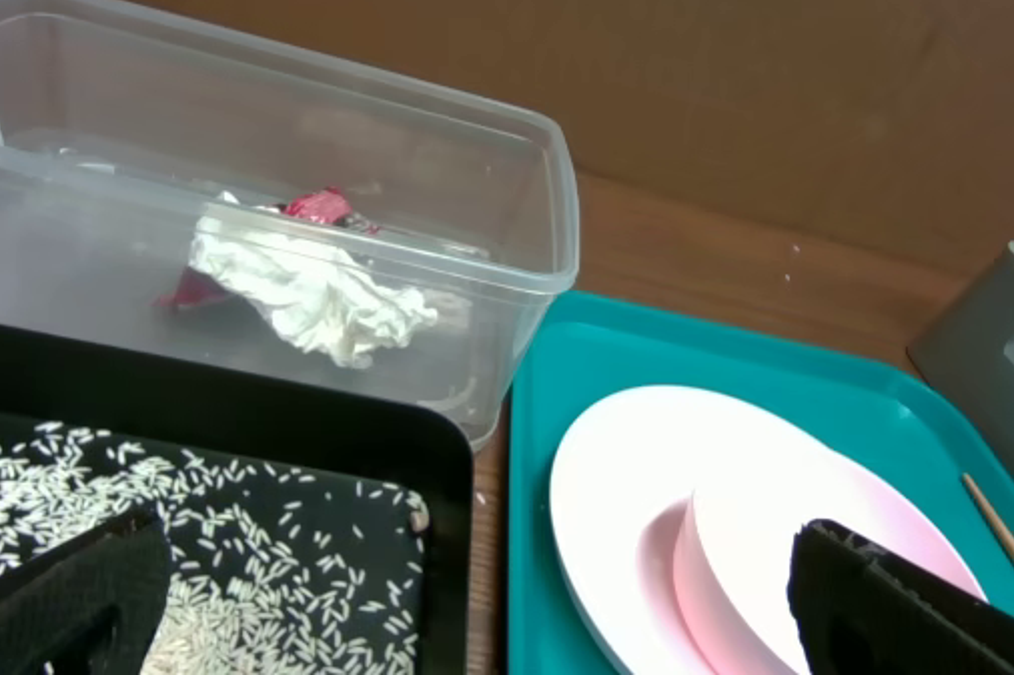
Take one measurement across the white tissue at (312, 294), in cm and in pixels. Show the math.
Physical size ≈ 9.3 cm
Edges: (197, 232), (405, 344)
Size in pixels = √((405 - 197)² + (344 - 232)²) = 236 px
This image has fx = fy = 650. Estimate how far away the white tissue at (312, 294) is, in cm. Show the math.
Distance from the camera = focal length × physical size / size in pixels = 650 × 9.3 / 236 = 25.6 cm
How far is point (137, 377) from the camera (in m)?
0.257
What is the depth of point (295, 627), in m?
0.226
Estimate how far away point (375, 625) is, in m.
0.234
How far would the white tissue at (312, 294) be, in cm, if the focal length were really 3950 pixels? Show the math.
Distance from the camera = focal length × physical size / size in pixels = 3950 × 9.3 / 236 = 155.7 cm
